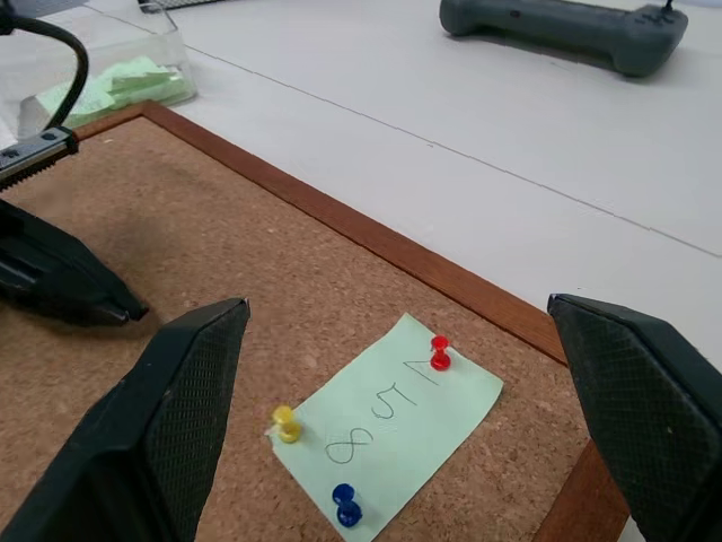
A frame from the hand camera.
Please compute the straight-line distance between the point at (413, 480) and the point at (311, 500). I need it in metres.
About 0.033 m
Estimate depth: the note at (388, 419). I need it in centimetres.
About 15.7 cm
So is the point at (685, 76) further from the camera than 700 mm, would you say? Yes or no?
No
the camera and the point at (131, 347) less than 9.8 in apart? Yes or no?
Yes
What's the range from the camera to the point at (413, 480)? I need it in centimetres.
About 14.2 cm
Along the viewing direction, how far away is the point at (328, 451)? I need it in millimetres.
About 150 mm
